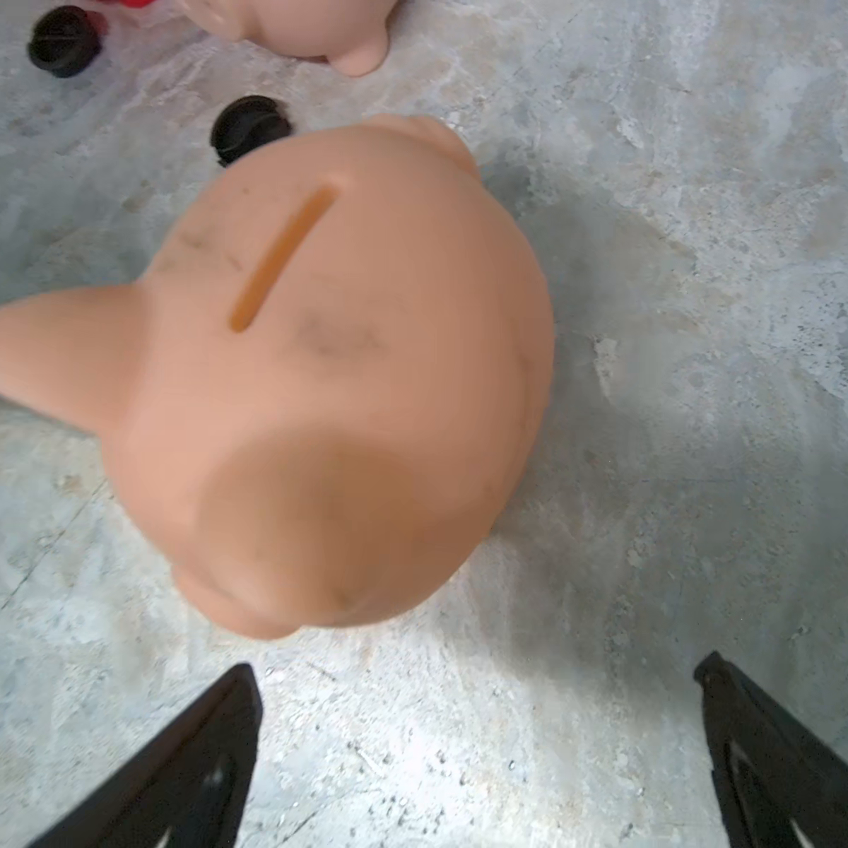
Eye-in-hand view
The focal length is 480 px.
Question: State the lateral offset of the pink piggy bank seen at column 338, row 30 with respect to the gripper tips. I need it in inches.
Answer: left 2.2 in

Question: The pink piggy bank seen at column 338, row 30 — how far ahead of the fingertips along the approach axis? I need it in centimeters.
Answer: 17.1 cm

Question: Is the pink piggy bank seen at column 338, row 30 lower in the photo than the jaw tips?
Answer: no

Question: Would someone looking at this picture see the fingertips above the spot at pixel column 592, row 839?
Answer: yes

